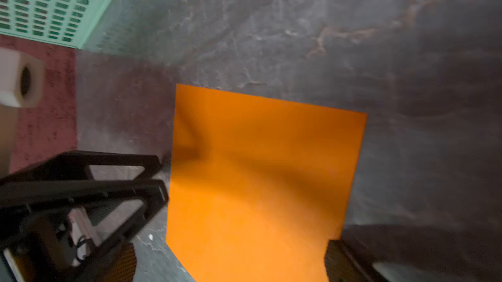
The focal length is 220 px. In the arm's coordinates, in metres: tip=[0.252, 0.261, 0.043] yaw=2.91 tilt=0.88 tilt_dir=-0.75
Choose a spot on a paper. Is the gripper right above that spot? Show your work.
Paper: at (264, 157)
Where the gripper would land: (274, 226)
Error right in the picture ≈ -0.007 m
Error up in the picture ≈ 0.035 m
Picture right, in the arm's axes = (cos(yaw), sin(yaw)) = (cos(2.91), sin(2.91)) = (-0.973, 0.230)
Picture up, in the arm's axes = (-sin(yaw), cos(yaw)) = (-0.230, -0.973)
Move = error right × picture right + error up × picture up = -0.007 × (-0.973, 0.230) + 0.035 × (-0.230, -0.973) = (-0.001, -0.036) m
New position = tip + move = (0.252, 0.261) + (-0.001, -0.036) = (0.251, 0.225) m
Length of the move = √((-0.001)² + (-0.036)²) = 0.036 m
Lined up (within 0.02 m)? 0.036 ≥ 0.02, so no
